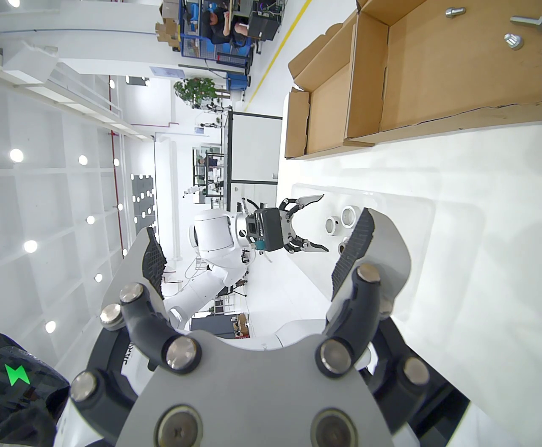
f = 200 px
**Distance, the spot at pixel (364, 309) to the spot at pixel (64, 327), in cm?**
It's about 615.7 centimetres.

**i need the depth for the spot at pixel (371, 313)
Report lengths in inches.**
The spot at pixel (371, 313) sits about 2.5 inches away.

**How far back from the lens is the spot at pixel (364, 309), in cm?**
Maybe 6.4 centimetres.

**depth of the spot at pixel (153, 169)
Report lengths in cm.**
Somewhere near 590.0 centimetres.

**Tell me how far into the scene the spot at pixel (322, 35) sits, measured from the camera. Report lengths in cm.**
It's 59.4 centimetres away.

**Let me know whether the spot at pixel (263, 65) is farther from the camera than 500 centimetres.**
no

